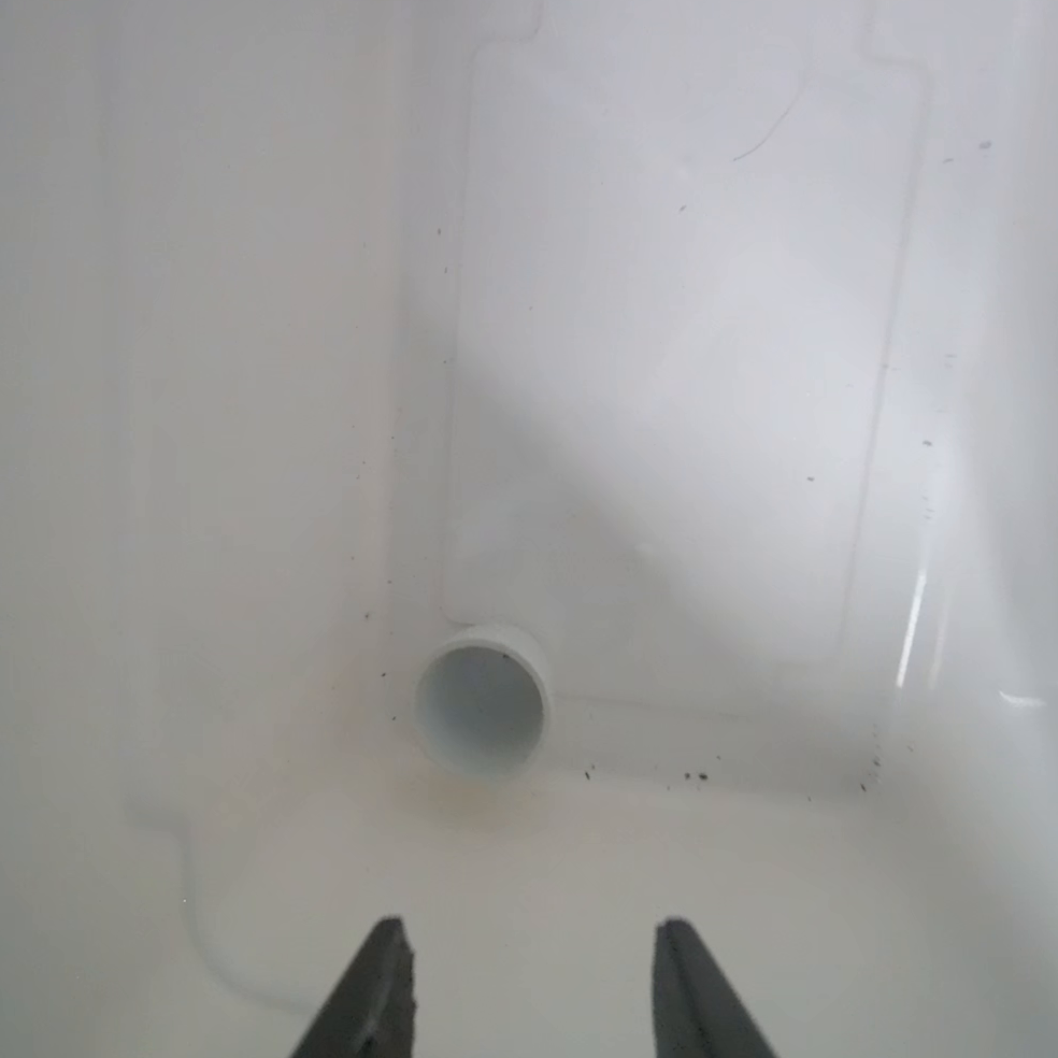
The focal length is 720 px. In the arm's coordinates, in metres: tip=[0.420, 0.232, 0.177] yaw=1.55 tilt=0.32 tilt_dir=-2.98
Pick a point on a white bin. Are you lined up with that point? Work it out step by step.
White bin: at (948, 338)
Where the gripper would land: (555, 627)
Error right in the image ~ 0.125 m
Error up in the image ~ 0.091 m
Image right, in the arm's axes = (cos(yaw), sin(yaw)) = (cos(1.55), sin(1.55)) = (0.021, 1.000)
Image up, in the arm's axes = (-sin(yaw), cos(yaw)) = (-1.000, 0.021)
Move = error right * image right + error up * image up = 0.125 * (0.021, 1.000) + 0.091 * (-1.000, 0.021) = (-0.088, 0.127) m
Goal = tip + move = (0.420, 0.232) + (-0.088, 0.127) = (0.332, 0.359) m
Distance to move = sqrt((-0.088)**2 + 0.127**2) = 0.155 m
Lined up (within 0.02 m)? 0.155 >= 0.02, so no
